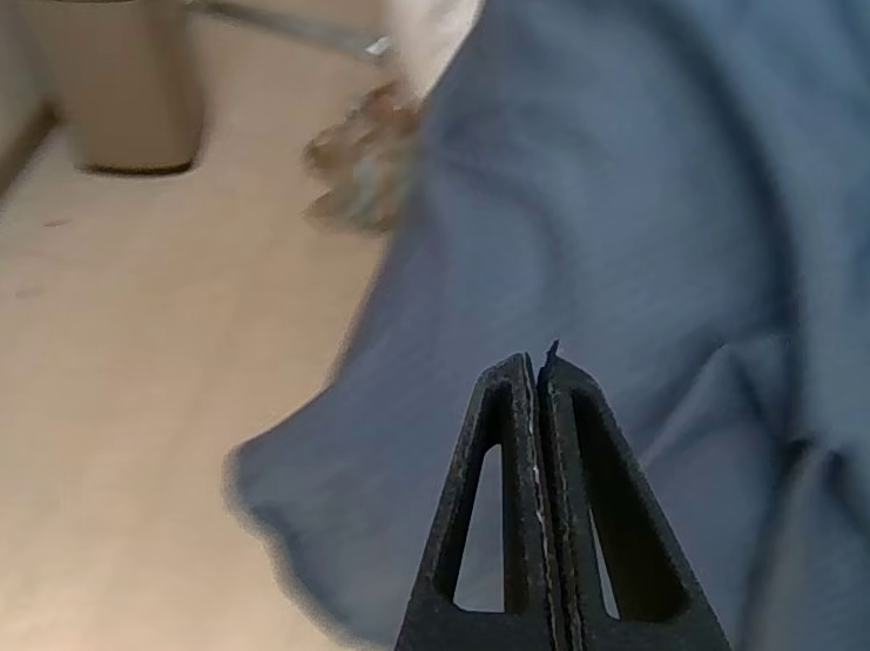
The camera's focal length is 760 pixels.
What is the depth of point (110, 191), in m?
1.239
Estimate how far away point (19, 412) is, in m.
1.012
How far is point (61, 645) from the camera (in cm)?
85.4
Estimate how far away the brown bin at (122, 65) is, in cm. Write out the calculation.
Physical size: about 19.6 cm
Opposite edges: (53, 81), (191, 50)
Size in pixels = sqrt((191 - 53)^2 + (81 - 50)^2) = 141 px
Distance from the camera = focal length * physical size / size in pixels = 760 * 19.6 / 141 = 105.6 cm
